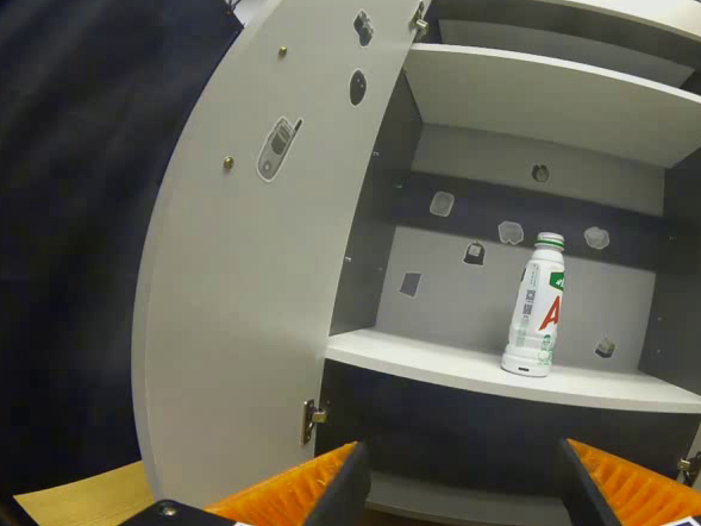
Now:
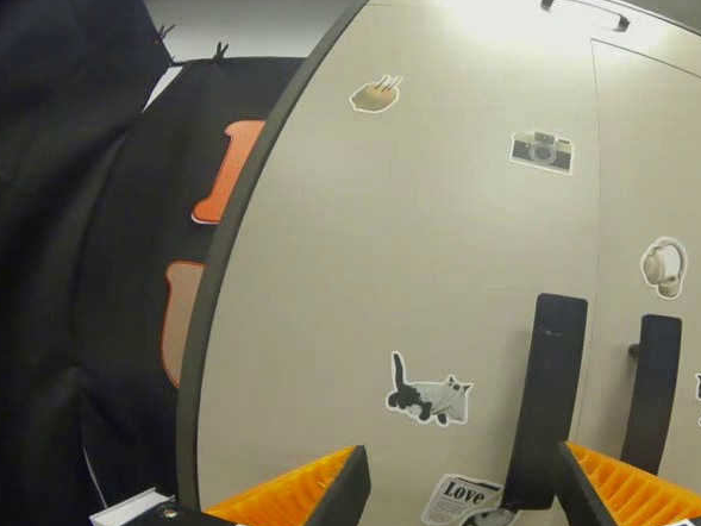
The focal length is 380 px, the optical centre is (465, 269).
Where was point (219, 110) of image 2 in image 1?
hidden
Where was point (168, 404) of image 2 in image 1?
hidden
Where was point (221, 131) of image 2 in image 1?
hidden
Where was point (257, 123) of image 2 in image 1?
hidden
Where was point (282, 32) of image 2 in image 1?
hidden
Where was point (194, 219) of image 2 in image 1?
hidden
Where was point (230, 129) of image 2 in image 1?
hidden
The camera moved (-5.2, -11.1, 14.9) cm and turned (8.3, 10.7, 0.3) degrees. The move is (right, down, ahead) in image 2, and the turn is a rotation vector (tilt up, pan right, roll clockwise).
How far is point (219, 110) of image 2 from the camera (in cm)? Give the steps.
Same point in image 1: hidden, so can't triangulate
Estimated depth ≈ 72.4 cm
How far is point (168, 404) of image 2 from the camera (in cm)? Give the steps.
Same point in image 1: hidden, so can't triangulate
Estimated depth ≈ 59.0 cm
